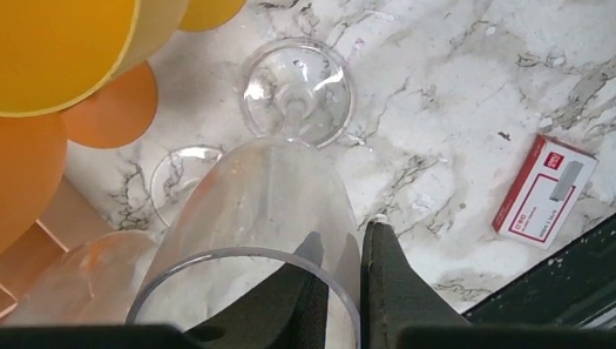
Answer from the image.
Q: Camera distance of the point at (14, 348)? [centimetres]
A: Roughly 3.5 centimetres.
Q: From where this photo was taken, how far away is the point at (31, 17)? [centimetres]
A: It's roughly 19.3 centimetres from the lens.
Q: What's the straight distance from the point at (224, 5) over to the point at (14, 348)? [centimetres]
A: Just about 27.9 centimetres.
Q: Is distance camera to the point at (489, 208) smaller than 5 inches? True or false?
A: False
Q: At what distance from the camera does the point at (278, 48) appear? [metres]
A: The camera is 0.299 metres from the point at (278, 48).
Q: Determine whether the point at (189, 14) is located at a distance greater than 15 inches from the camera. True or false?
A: False
